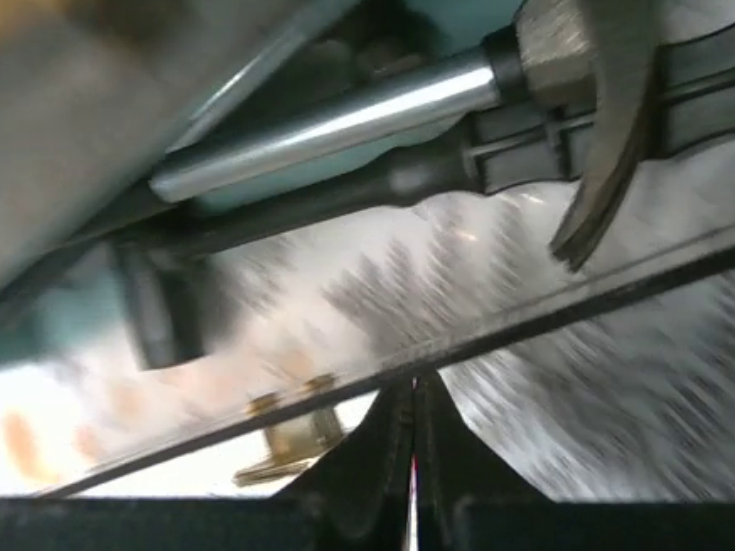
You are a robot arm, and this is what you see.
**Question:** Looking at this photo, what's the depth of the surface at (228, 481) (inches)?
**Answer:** The camera is 10 in from the surface at (228, 481).

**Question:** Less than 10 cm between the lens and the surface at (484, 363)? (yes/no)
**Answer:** No.

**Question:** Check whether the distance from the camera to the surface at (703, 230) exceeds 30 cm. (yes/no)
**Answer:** No.

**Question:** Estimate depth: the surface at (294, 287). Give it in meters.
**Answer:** The depth is 0.22 m.

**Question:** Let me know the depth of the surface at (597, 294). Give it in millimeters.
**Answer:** Approximately 156 mm.

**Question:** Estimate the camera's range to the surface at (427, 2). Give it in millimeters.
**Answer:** Looks like 169 mm.

